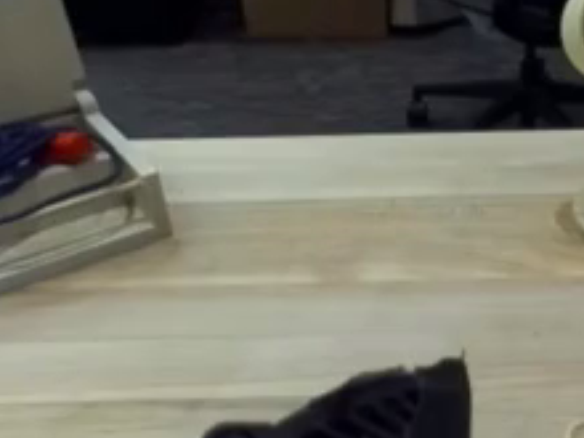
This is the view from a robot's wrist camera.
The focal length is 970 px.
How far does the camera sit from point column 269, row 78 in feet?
9.4
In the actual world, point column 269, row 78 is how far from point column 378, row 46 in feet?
1.2
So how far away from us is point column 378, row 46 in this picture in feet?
9.8
